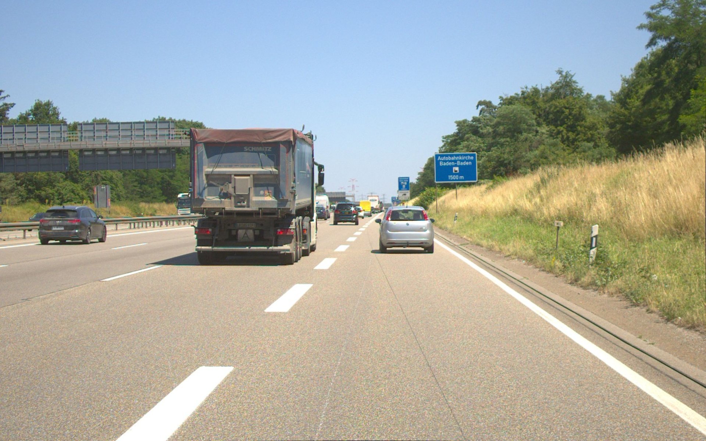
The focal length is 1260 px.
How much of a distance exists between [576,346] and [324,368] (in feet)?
10.5

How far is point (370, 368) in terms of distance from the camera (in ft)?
38.1

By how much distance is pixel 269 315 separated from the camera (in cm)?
1698

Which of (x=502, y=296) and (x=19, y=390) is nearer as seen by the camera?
(x=19, y=390)

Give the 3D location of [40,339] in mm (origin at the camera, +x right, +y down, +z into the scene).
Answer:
(-3443, 1368, 14002)

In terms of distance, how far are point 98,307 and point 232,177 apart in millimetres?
11592

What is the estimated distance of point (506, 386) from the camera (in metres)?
10.6

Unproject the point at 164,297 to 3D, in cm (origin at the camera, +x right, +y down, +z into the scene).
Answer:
(-299, 130, 2017)

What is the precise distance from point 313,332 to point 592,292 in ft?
24.8

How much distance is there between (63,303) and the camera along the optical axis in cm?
1902

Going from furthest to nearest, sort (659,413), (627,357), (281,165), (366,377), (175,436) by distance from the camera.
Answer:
1. (281,165)
2. (627,357)
3. (366,377)
4. (659,413)
5. (175,436)

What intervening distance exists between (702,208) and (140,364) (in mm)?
14814

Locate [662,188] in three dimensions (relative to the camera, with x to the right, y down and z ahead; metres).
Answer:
(7.59, -0.66, 30.72)

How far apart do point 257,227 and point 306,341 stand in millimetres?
16248

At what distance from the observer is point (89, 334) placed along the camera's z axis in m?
14.5

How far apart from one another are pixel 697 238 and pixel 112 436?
1647cm

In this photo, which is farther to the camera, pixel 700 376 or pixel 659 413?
pixel 700 376

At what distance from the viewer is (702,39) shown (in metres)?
69.5

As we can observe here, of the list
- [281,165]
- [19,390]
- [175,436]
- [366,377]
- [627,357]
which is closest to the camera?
[175,436]

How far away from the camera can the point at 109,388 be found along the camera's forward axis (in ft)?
34.0

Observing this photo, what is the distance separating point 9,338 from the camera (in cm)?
1402

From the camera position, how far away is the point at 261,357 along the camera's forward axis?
12.6 meters

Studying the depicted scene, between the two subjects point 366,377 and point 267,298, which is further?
point 267,298
